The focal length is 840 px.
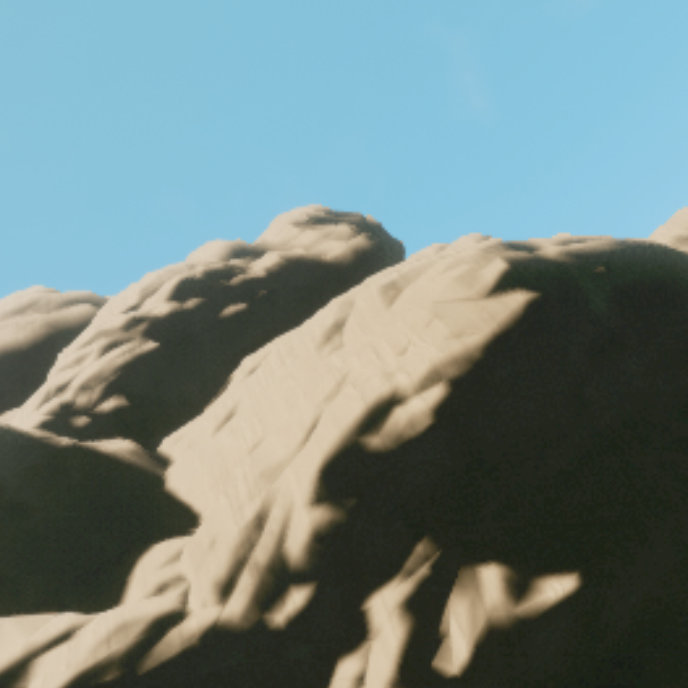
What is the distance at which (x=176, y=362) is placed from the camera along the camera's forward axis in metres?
58.9

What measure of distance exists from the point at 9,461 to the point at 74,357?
1099 centimetres

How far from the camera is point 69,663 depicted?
3566 cm

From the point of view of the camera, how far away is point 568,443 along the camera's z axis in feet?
125

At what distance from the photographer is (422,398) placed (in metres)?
36.6

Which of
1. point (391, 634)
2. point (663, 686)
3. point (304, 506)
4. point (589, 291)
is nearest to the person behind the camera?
point (663, 686)

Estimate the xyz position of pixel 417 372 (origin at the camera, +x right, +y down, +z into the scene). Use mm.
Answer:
(3415, 1024, 37570)

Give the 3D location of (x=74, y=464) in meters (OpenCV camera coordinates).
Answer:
(-14.85, 6.23, 51.04)

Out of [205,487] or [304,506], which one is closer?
[304,506]

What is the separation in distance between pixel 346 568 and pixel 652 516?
12554 mm

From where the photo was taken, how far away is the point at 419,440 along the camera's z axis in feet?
119

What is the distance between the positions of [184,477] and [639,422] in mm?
23621

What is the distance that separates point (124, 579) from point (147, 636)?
18.0 ft

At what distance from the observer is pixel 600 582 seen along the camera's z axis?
105 ft

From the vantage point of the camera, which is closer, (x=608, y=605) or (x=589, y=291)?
(x=608, y=605)

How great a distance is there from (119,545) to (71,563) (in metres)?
2.49

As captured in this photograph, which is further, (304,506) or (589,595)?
(304,506)

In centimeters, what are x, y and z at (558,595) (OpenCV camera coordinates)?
(797, 883, 3172)

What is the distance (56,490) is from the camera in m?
50.4

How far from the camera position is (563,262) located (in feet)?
147

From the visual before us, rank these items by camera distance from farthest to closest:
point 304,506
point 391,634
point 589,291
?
point 589,291
point 304,506
point 391,634

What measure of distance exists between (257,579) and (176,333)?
87.1 ft

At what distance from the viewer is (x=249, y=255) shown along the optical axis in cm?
7342
